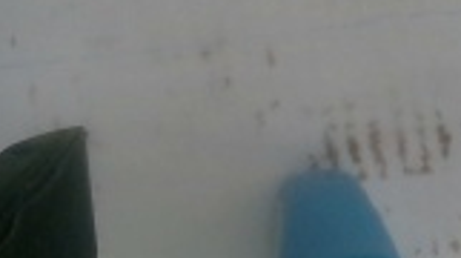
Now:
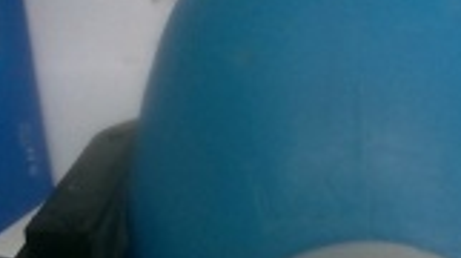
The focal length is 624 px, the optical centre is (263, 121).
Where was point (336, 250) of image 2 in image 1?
moved
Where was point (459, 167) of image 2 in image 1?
moved
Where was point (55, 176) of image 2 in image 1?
out of view
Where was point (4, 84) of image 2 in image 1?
out of view
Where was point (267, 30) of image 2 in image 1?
moved
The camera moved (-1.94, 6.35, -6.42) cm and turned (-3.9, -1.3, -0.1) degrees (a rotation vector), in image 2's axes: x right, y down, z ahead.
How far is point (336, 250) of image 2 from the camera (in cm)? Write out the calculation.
In image 1: it moved, so can't triangulate
Estimated depth ≈ 6.6 cm
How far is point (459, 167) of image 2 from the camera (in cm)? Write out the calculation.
In image 1: it moved, so can't triangulate
Estimated depth ≈ 7.2 cm
